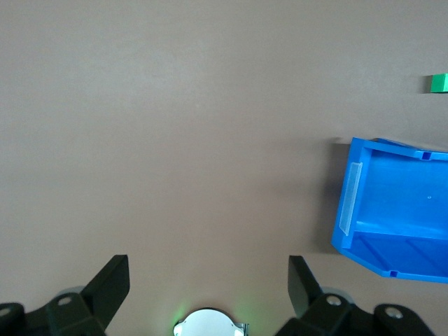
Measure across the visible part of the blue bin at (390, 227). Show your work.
Actual span ≈ 23.6 cm
Edges: (388, 277), (402, 144)
Span in the image = √((402 − 388)² + (277 − 144)²) = 134 px
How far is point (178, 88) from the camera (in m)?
0.561
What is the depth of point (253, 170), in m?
0.592
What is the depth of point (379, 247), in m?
0.550
